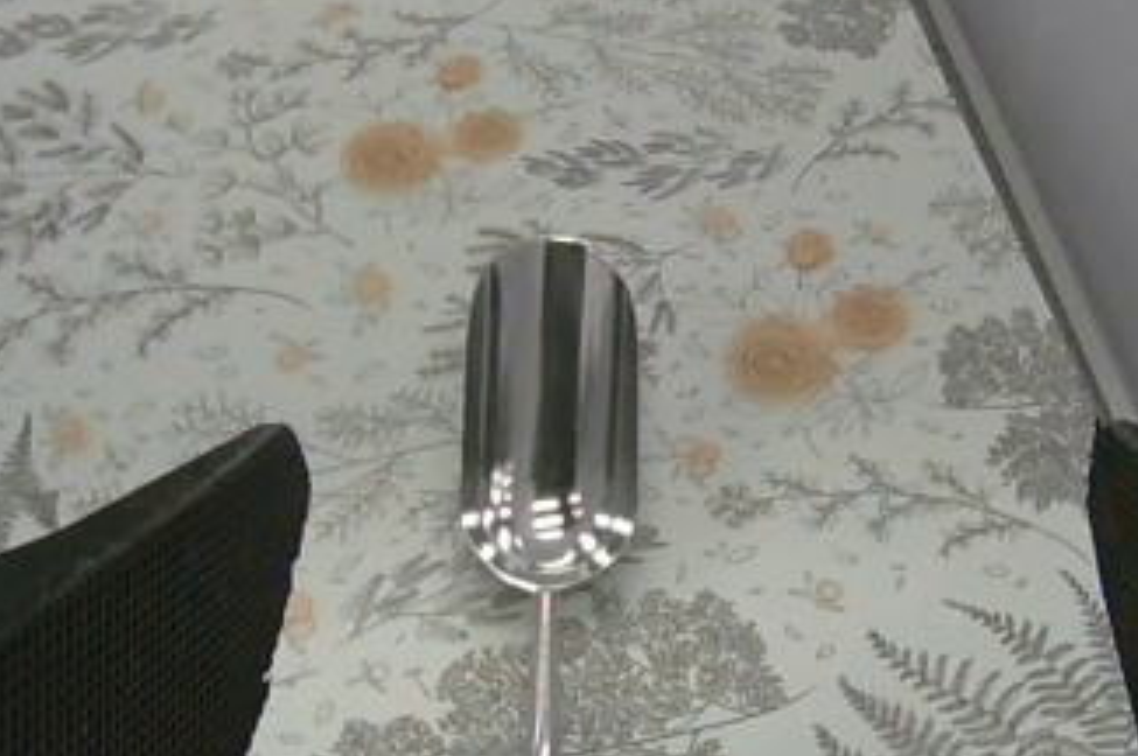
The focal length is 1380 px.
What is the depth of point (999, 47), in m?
0.642
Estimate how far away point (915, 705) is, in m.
0.438
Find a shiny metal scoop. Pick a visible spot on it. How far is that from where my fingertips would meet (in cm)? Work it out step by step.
Where the fingertips would meet: pixel (692, 455), depth ~ 14.9 cm
Shiny metal scoop: pixel (551, 369), depth ~ 43.4 cm
Forward = object depth - fingertip depth = 43.4 - 14.9 = 28.5 cm
Right of the fingertips ~ -4.7 cm
Down from the fingertips ~ 1.0 cm
Total distance = sqrt(forward**2 + right**2 + down**2) = sqrt(28.5**2 + (-4.7)**2 + 1.0**2) = 28.9 cm
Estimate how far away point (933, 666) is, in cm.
44.5
